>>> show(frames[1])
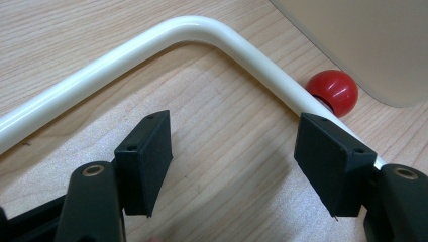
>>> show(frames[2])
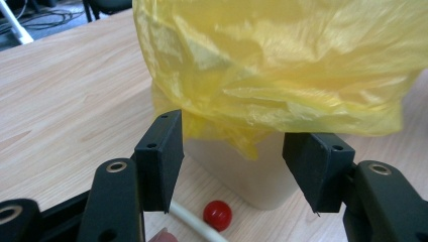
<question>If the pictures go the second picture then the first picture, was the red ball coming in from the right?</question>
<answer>no</answer>
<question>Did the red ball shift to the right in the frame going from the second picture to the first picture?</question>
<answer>yes</answer>
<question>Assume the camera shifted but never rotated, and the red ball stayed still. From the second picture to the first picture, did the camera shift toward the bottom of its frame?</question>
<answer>yes</answer>
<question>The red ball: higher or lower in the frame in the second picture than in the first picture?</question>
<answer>lower</answer>
